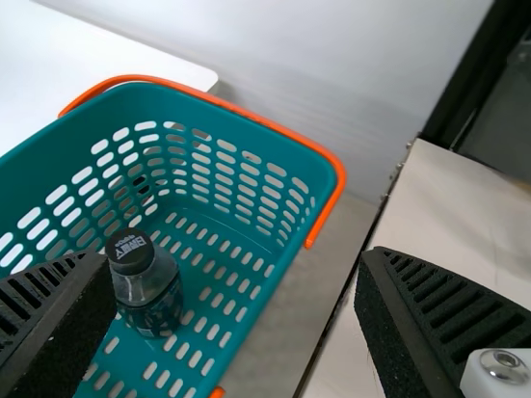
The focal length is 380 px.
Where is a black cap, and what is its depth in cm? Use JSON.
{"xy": [130, 251], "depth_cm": 31.8}
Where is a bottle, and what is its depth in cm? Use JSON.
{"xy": [143, 269], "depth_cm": 32.4}
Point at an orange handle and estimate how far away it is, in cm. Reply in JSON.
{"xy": [135, 77], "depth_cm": 40.1}
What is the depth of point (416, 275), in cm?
10.2
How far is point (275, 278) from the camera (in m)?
0.272
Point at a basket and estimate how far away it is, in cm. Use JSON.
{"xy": [156, 156], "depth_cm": 47.4}
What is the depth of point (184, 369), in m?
0.424
